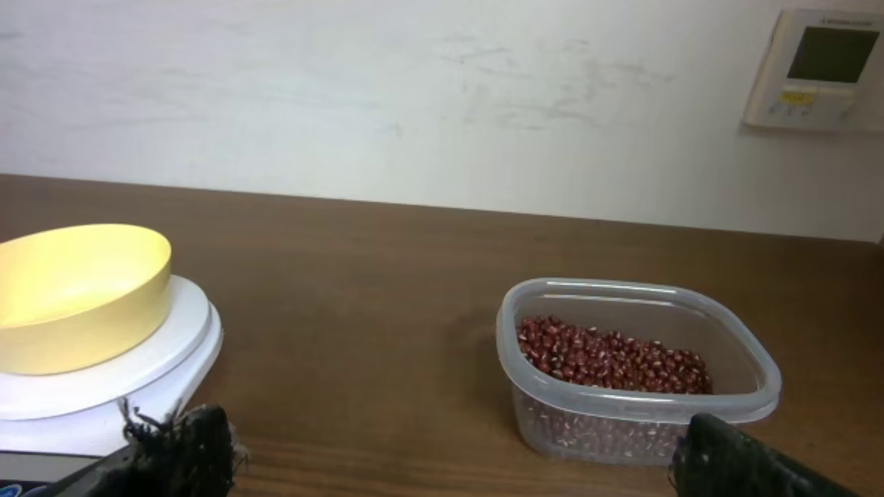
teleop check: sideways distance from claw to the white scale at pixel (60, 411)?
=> About 22.5 cm to the left.
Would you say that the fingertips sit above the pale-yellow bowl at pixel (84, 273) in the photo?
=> No.
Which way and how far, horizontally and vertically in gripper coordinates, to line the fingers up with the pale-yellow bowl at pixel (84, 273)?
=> Go 26.8 cm to the left and 7.5 cm down.
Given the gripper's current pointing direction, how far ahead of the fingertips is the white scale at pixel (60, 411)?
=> Looks like 13.0 cm.
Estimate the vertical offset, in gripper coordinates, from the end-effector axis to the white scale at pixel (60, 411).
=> The gripper's vertical error to the white scale at pixel (60, 411), expressed in its own frame, is 11.5 cm down.
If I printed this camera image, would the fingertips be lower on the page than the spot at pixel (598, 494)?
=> No.
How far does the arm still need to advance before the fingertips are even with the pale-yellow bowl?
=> Something like 22.3 cm.
